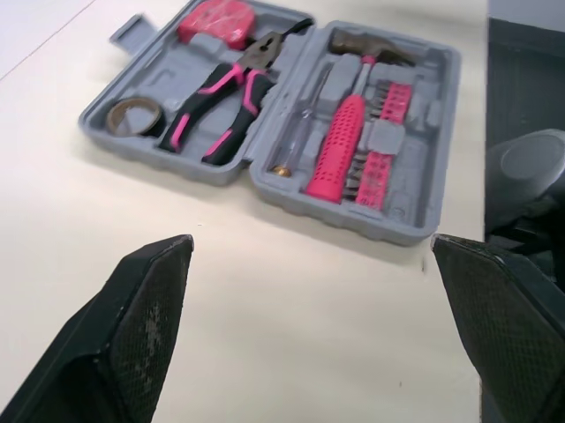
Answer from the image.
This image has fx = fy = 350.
(1) Which one is deeper in the image, the spot at (424, 198) or the spot at (170, 78)? Use a full sentence.
Solution: Between the spot at (170, 78) and the spot at (424, 198), the greater distance from the camera belongs to the spot at (170, 78).
(2) How far off is the spot at (177, 94) from whoever took this picture? Use a full sentence.
Solution: The spot at (177, 94) is at a depth of 265 mm.
(3) From the camera, how far is the spot at (351, 137)? Use a full sentence.
Solution: Measured from the camera, the spot at (351, 137) is 241 mm away.
(4) How far is the spot at (362, 73) from me, looking through this camera? Use a full sentence.
Solution: Measured from the camera, the spot at (362, 73) is 282 mm away.
(5) Report the depth value at the spot at (320, 229). Use a full sentence.
Solution: The spot at (320, 229) appears at a camera distance of 218 mm.
(6) Along the viewing direction, how far away is the spot at (297, 211)? Use a full sentence.
Solution: The range from the camera to the spot at (297, 211) is 219 mm.
(7) Length of the straight line joining the spot at (170, 78) and the spot at (362, 73)? Use a full sentence.
Solution: In the real scene, the spot at (170, 78) and the spot at (362, 73) are separated by 155 mm, point to point.
